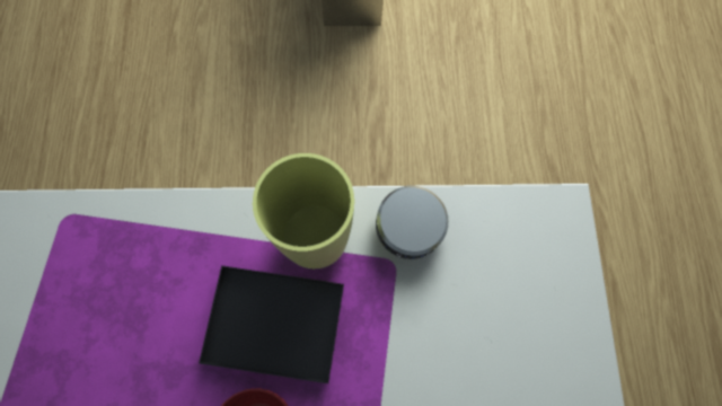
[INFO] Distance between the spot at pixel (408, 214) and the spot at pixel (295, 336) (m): 0.193 metres
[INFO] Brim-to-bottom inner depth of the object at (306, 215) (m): 0.148 metres
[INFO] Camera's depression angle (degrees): 74 degrees
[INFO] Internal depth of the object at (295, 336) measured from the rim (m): 0.014 metres
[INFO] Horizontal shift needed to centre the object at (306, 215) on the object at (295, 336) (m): 0.112 metres
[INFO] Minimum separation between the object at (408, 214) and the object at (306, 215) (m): 0.032 metres
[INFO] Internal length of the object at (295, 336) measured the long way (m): 0.142 metres
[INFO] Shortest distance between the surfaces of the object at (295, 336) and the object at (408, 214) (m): 0.066 metres
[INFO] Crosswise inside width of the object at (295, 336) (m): 0.107 metres
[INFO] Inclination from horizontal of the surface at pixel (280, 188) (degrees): 88 degrees
